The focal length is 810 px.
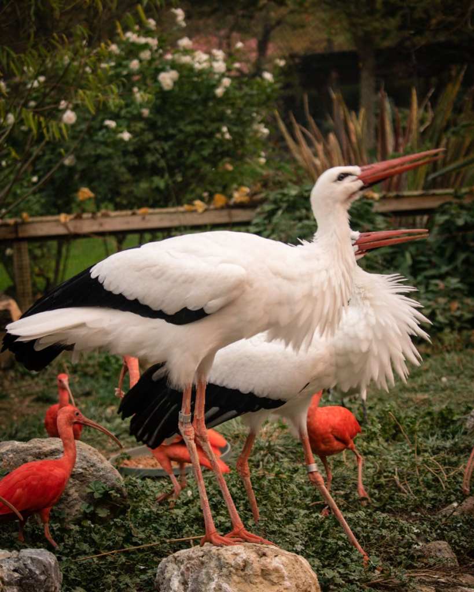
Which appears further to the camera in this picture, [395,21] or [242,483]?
[395,21]

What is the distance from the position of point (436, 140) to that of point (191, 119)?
270cm

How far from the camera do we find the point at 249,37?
12.1 m

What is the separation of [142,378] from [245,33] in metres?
9.08

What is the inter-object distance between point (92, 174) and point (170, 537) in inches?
217

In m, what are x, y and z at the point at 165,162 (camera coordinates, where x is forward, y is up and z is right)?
(8.52, 1.42, -0.76)

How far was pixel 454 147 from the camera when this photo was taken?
28.6 ft

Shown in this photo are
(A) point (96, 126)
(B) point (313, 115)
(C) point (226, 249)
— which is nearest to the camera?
(C) point (226, 249)

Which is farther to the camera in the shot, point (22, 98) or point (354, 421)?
point (22, 98)

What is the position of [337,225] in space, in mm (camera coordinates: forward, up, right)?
(3352, 294, 416)

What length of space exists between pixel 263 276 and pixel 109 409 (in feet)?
11.3

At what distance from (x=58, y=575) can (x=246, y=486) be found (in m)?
1.41

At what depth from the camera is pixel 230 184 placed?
874 cm

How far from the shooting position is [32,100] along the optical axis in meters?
7.88

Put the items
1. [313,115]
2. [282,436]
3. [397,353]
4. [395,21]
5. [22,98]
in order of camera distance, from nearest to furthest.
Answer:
[397,353], [282,436], [22,98], [395,21], [313,115]

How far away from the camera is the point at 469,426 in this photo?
507 cm

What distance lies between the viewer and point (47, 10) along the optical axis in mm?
5660

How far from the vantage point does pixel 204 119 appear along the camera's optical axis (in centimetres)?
844

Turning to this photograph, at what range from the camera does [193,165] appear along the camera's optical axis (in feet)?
28.1

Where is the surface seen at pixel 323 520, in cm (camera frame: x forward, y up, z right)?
(376, -105, 40)

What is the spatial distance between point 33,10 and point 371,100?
7.03m

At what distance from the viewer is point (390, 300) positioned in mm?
4289

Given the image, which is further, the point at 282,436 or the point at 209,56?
the point at 209,56
